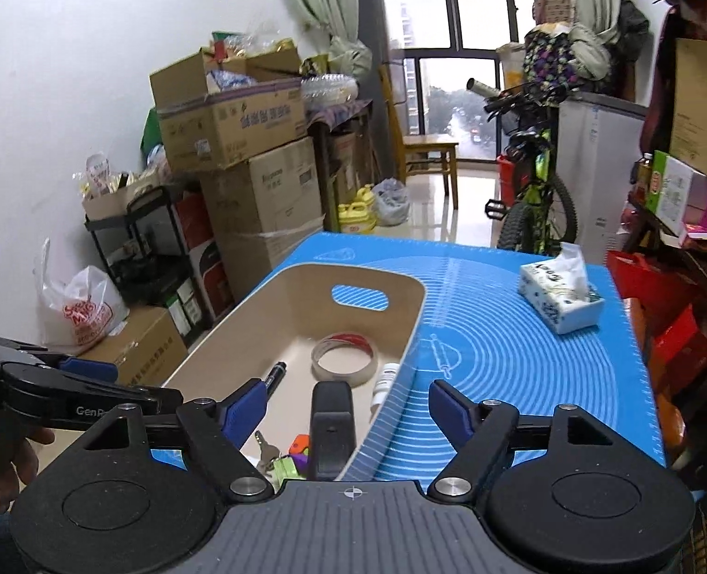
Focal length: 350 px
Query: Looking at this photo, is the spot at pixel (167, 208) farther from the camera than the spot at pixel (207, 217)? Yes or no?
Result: No
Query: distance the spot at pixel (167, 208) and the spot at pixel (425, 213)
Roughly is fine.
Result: 5 feet
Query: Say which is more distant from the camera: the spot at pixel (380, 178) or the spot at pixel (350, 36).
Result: The spot at pixel (380, 178)
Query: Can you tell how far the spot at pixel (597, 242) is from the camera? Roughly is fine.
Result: 4 feet
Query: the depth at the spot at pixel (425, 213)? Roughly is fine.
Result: 7 feet
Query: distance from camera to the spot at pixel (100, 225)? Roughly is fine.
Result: 3 feet
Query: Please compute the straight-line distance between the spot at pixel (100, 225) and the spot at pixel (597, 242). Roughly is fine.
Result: 7 feet
